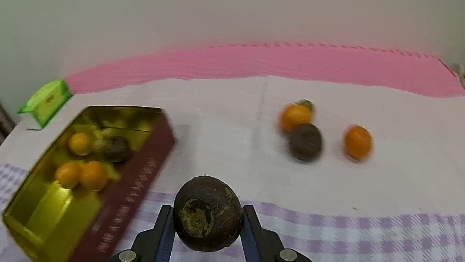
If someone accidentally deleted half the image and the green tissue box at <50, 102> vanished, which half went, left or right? left
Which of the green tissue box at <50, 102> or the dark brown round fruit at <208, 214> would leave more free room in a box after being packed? the dark brown round fruit
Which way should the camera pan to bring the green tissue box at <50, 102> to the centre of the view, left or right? left
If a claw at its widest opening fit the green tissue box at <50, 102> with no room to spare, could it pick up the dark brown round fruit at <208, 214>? yes
